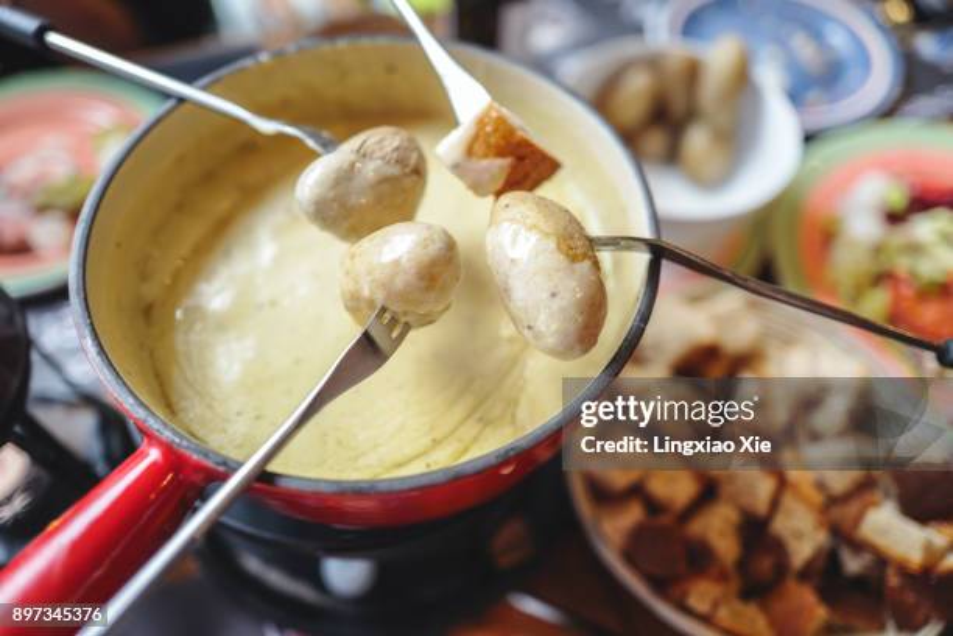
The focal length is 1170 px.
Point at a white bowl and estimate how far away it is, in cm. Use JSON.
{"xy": [752, 145], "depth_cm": 70.2}
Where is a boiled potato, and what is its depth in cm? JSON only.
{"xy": [547, 275], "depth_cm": 38.1}
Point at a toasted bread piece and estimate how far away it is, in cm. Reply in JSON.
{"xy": [495, 155], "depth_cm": 41.0}
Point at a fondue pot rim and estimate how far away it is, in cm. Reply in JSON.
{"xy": [298, 480], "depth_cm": 38.0}
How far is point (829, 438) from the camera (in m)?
0.548
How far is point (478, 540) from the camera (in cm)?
49.5
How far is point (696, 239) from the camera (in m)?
0.652
